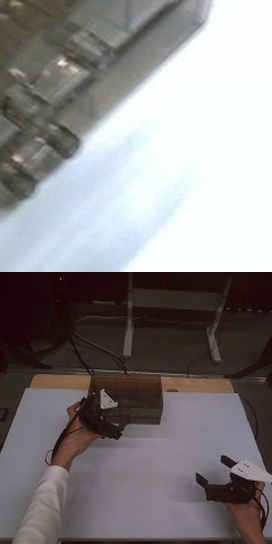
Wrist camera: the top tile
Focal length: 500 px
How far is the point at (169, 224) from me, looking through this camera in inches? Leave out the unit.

8.3

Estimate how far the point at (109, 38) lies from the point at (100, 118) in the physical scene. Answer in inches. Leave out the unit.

1.9

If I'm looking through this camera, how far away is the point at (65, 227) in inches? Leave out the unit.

8.2

